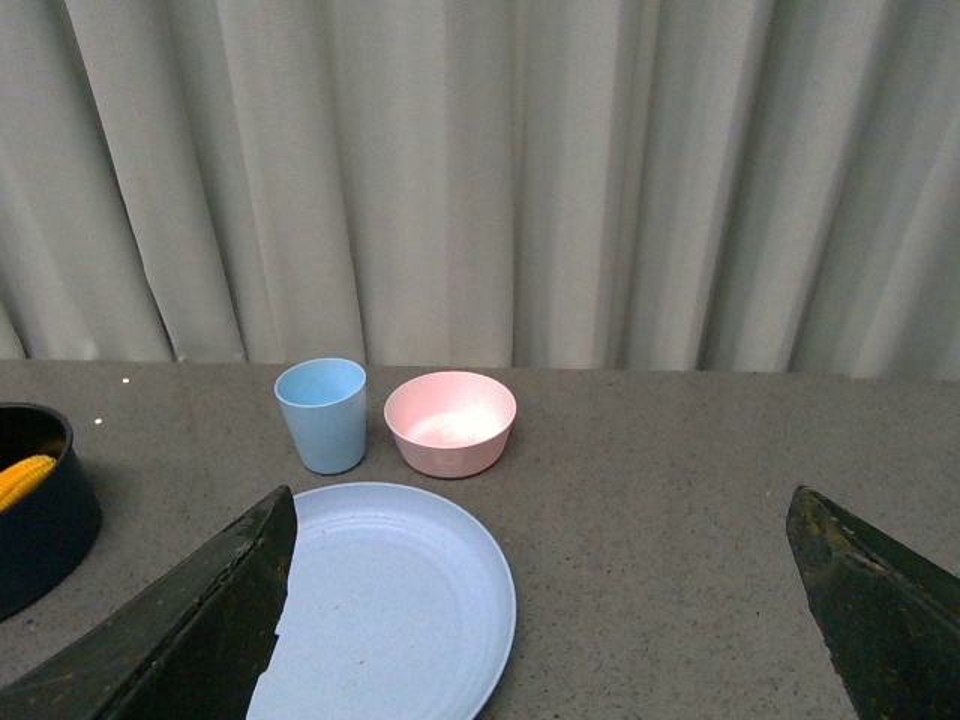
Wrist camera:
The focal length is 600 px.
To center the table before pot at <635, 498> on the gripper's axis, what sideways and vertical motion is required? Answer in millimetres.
121 right, 279 down
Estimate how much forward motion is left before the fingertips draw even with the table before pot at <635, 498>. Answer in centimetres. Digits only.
30.5
